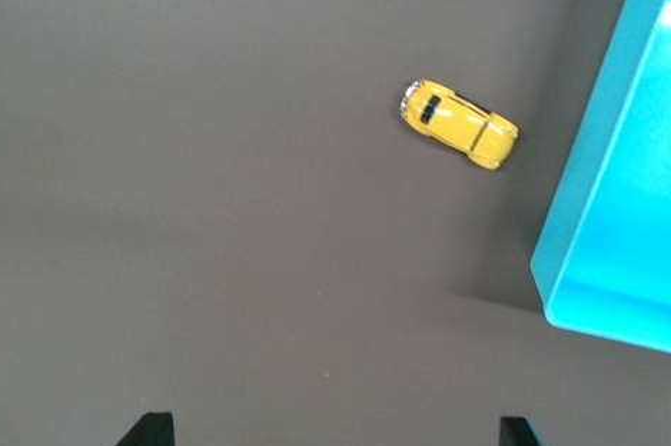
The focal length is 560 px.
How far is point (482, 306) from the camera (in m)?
0.576
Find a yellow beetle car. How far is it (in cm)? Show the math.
Position in the image: (459, 123)
Opposite edges: (403, 95), (510, 151)
Apparent size = √((510 - 403)² + (151 - 95)²) = 121 px
Real size ≈ 11.0 cm
Depth = focal length · real size / apparent size = 560 · 11.0 / 121 = 50.9 cm
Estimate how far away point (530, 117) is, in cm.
51.9
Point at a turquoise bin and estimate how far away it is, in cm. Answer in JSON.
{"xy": [580, 177], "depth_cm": 46.7}
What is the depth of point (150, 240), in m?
0.558
